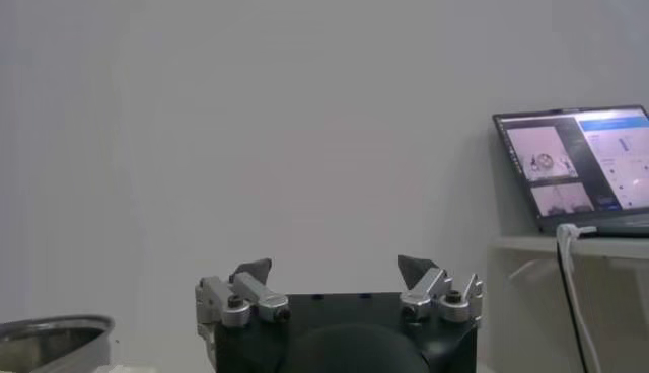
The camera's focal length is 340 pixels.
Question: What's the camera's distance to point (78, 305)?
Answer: Depth: 54 cm.

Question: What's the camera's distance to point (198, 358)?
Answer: Depth: 57 cm.

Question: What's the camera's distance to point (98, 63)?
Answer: Depth: 57 cm.

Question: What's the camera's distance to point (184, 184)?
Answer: Depth: 58 cm.

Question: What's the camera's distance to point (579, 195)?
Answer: Depth: 61 cm.

